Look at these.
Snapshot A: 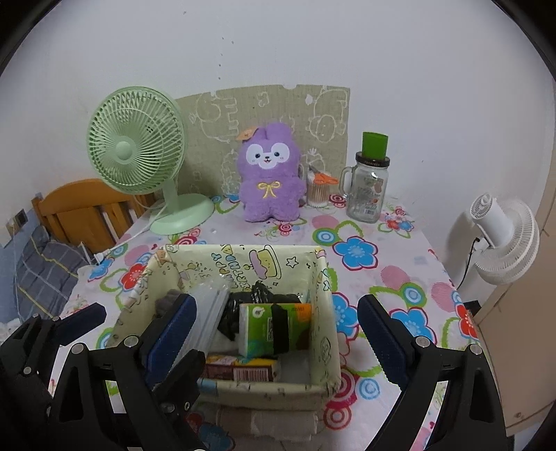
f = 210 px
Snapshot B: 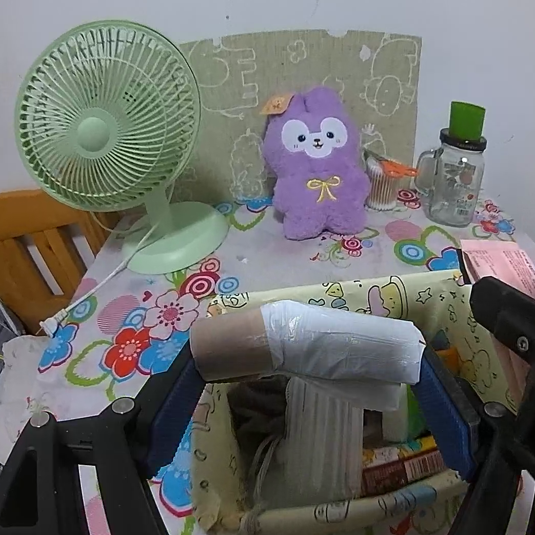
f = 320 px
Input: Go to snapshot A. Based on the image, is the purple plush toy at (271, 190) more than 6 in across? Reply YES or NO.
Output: NO.
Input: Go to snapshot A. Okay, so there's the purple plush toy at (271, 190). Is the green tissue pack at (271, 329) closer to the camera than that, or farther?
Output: Closer.
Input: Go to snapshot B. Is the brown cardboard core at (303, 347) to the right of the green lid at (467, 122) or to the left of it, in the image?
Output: Left.
